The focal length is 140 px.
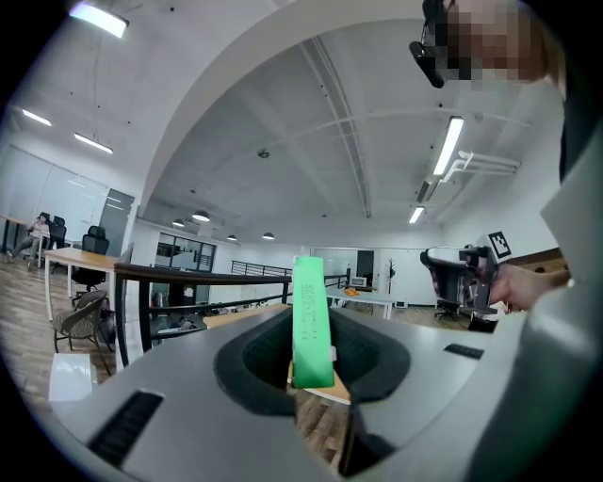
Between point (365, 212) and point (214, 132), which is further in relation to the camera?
point (365, 212)

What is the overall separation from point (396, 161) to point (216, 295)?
1048.1 centimetres

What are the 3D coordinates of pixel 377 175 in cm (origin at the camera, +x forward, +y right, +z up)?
(317.1, 180.6, 161.2)

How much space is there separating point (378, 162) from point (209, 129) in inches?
144.35

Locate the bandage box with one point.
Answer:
[311, 315]

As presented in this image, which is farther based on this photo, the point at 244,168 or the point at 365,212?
the point at 365,212

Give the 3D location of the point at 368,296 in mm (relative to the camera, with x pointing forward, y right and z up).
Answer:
(2347, 1148, -1022)

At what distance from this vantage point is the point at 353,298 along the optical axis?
2.198 metres

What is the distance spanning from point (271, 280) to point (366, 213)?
5.005 metres

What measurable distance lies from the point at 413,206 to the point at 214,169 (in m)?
6.454

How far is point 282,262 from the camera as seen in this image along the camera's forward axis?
6.983 meters

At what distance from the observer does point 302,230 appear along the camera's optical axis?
271.43 inches

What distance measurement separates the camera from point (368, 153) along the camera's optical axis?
2473 millimetres

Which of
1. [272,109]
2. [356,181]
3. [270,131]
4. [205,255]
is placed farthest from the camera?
[205,255]

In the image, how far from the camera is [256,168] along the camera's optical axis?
3499 mm

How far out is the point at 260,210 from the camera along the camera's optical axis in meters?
6.114

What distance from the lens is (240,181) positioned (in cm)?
403.9

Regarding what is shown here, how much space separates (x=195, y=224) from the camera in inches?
229.35
